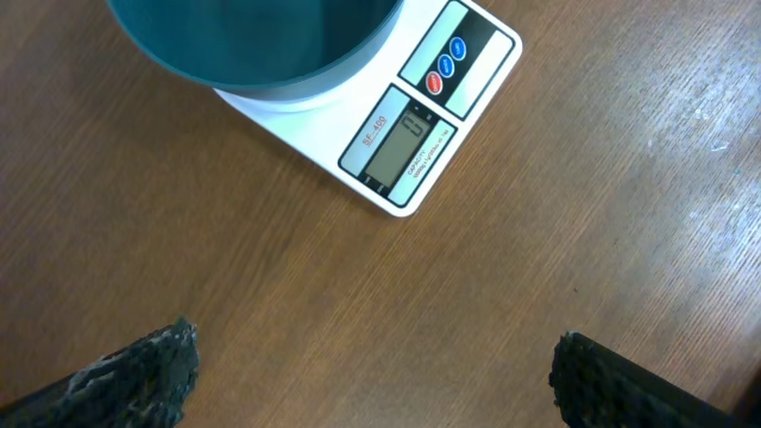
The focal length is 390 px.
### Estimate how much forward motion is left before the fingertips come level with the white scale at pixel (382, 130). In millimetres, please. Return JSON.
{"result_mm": 192}

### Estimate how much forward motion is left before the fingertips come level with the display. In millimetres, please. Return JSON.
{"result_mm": 192}

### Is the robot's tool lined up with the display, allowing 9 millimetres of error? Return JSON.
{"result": false}

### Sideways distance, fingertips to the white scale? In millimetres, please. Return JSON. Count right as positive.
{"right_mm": 1}

